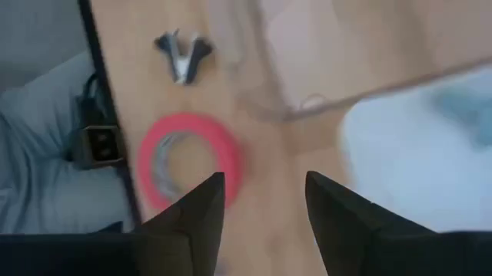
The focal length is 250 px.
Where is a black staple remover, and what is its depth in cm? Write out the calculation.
Pixel: (183, 54)
Edge pixels: (171, 61), (209, 41)
Span in the image = sqrt((209 - 171)^2 + (61 - 41)^2) = 43 px
Real span ≈ 4.7 cm
Depth = focal length * real span / span in the image = 250 * 4.7 / 43 = 27.3 cm
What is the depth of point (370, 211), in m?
0.07
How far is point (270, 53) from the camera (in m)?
0.26
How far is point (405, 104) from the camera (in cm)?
21.7
